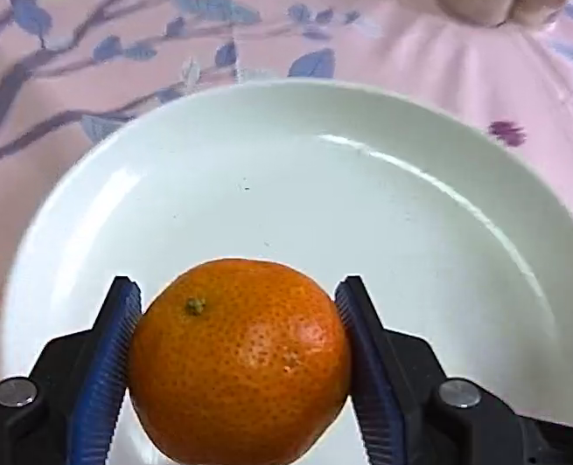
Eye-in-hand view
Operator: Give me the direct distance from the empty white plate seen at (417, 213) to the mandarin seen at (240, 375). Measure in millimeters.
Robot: 184
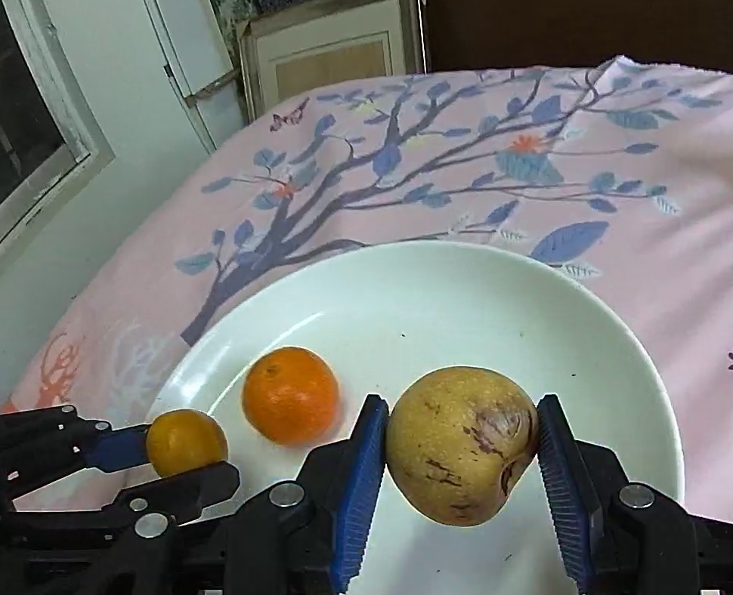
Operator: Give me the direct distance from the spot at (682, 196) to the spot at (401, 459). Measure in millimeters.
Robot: 270
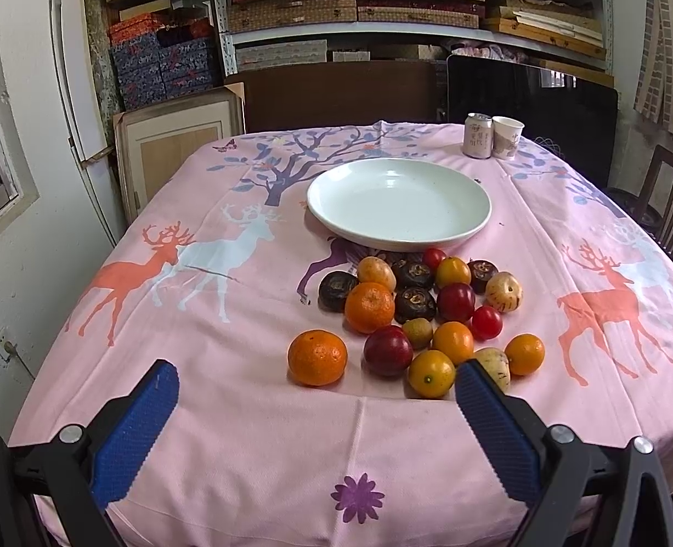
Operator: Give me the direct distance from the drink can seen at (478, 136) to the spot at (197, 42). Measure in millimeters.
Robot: 1301
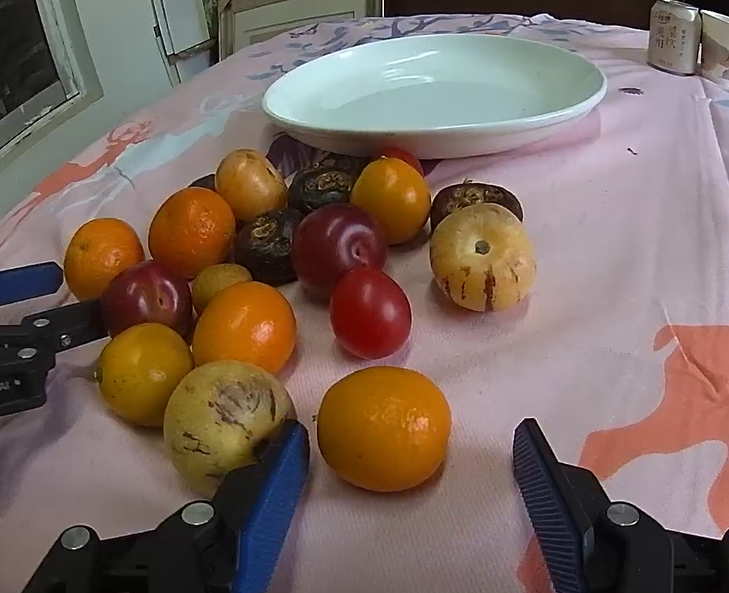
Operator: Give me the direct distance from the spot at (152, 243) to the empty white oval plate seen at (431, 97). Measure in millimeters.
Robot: 240
